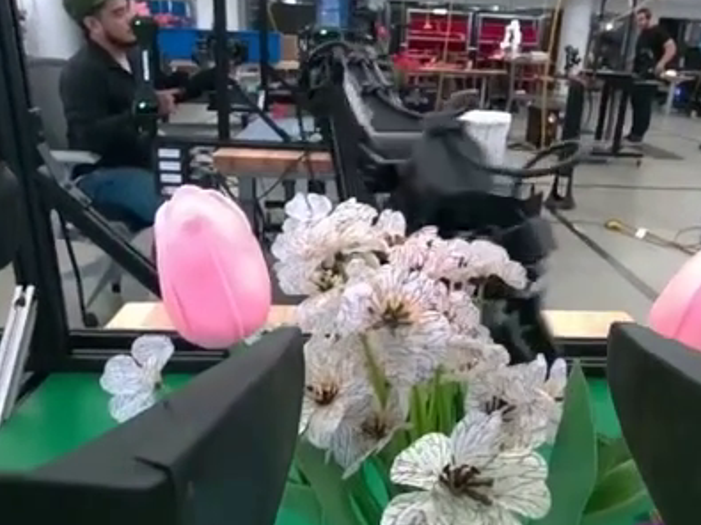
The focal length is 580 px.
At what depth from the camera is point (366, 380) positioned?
0.18 metres

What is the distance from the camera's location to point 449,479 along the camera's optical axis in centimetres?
14.0

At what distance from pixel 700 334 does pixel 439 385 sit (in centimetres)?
7.8

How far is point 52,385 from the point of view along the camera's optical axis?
25.78 inches

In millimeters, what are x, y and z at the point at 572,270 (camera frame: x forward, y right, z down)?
(3077, 1227, 43)

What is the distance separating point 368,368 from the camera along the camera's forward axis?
0.605 feet

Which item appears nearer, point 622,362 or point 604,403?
point 622,362

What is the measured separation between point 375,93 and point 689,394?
53.9 centimetres

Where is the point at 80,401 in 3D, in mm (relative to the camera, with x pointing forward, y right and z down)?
(631, -285, 148)

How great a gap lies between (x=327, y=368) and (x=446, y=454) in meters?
0.06

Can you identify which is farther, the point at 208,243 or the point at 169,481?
the point at 208,243

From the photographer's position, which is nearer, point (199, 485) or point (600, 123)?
point (199, 485)

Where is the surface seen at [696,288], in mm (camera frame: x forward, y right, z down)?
(153, 97, 7)

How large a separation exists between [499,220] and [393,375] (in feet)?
0.91

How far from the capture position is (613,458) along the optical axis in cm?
19.4

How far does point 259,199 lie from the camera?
199.4 cm

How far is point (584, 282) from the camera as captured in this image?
2.93m

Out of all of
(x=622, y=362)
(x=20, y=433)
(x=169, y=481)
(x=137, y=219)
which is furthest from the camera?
(x=137, y=219)

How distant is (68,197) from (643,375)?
2.086 ft

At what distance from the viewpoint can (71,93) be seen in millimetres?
2278

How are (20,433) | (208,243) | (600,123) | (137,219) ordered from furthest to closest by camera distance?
1. (600,123)
2. (137,219)
3. (20,433)
4. (208,243)

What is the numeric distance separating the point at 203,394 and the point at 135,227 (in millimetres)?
2601

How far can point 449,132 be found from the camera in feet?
1.40
